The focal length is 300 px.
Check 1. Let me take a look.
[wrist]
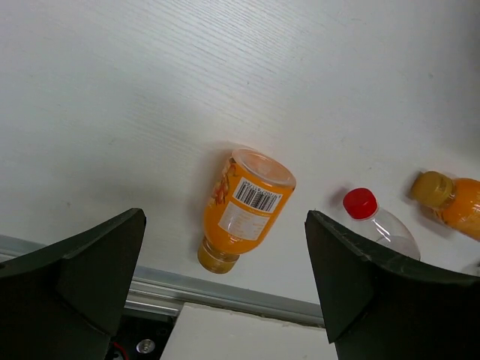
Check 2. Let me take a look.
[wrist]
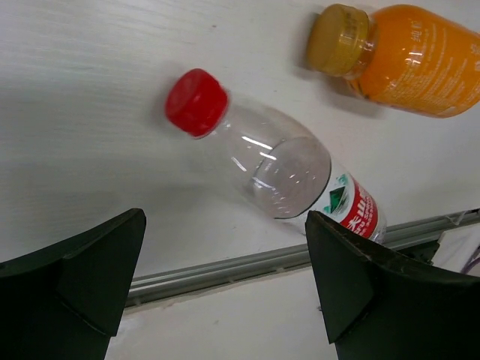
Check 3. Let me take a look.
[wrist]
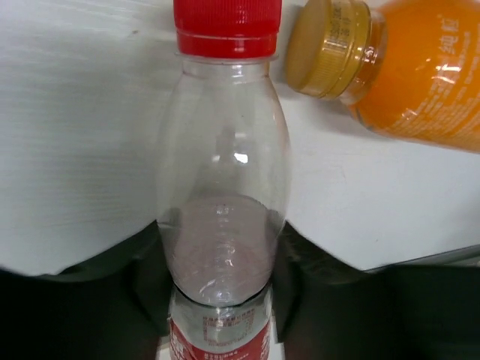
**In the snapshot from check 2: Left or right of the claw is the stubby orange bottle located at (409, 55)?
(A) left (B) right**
B

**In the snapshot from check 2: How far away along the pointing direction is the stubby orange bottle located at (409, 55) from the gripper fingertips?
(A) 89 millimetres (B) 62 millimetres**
A

